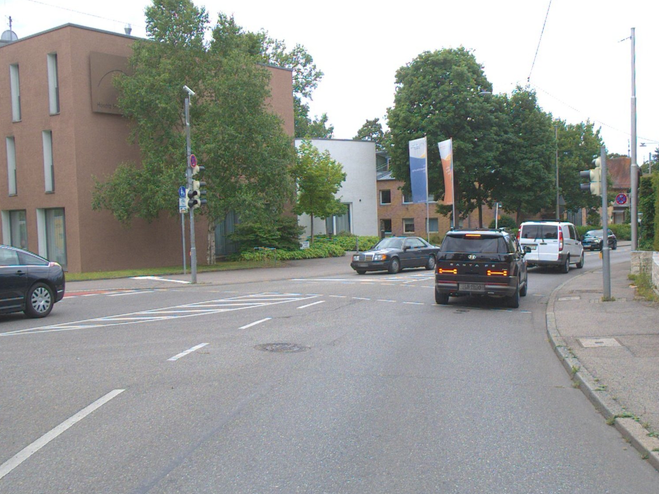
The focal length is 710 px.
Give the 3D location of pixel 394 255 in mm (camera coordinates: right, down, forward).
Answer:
(2457, 287, 26795)

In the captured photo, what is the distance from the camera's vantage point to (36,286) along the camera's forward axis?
13882 millimetres

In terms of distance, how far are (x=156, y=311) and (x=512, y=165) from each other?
4091cm

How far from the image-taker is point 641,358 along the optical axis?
341 inches

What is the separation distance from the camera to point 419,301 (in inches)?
670

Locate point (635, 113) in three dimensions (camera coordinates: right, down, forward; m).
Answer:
(11.16, -4.62, 25.43)

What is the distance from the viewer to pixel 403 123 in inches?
1889

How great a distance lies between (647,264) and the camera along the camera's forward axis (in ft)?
61.1

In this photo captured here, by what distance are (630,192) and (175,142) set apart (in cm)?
1812

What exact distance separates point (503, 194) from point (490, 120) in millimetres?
5489

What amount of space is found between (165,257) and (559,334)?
2521cm

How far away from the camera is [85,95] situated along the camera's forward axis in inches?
1197

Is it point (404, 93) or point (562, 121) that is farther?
point (562, 121)

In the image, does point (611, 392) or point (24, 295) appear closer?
point (611, 392)

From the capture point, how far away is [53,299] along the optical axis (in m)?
14.4

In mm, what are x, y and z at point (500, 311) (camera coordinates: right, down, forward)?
(3641, 1314, 15009)

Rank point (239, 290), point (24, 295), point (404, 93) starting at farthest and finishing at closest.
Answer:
point (404, 93)
point (239, 290)
point (24, 295)

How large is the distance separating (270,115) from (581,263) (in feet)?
48.9

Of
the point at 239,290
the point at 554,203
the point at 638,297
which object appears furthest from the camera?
the point at 554,203

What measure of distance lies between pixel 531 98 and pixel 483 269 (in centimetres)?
4139

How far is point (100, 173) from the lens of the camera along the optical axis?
3097 cm

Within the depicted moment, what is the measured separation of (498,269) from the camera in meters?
14.9

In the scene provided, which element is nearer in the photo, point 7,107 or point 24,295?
point 24,295
